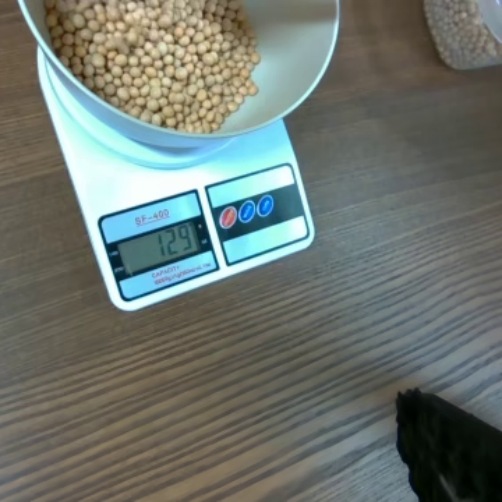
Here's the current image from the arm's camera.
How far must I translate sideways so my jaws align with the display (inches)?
0.8 inches to the left
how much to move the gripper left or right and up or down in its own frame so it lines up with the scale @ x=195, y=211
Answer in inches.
0.1 inches to the left and 1.4 inches down
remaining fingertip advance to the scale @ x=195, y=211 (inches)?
8.2 inches
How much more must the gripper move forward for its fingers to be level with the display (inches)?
7.7 inches
